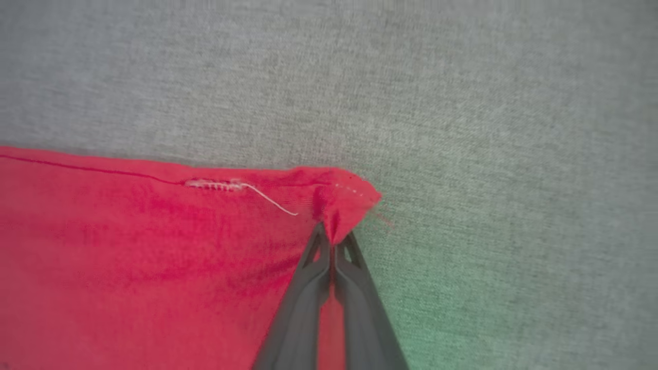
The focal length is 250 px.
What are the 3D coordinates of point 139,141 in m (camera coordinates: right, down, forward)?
(-0.089, -0.020, 0.119)

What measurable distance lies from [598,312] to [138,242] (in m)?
0.205

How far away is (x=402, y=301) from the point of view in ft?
0.358

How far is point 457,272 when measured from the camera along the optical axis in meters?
0.110

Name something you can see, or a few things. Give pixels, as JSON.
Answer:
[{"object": "loose white thread", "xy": [267, 198]}]

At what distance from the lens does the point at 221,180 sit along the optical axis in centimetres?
10.8

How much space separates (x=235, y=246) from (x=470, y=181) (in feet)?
0.346

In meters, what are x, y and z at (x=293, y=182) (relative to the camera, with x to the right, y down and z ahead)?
(-0.014, -0.001, 0.105)

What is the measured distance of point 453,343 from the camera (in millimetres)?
108

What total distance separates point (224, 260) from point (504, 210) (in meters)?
0.123

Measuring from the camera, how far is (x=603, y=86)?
0.118m

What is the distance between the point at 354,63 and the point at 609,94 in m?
0.125

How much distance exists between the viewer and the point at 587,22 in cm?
12.4

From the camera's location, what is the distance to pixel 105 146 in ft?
0.391

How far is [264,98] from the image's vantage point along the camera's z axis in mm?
119
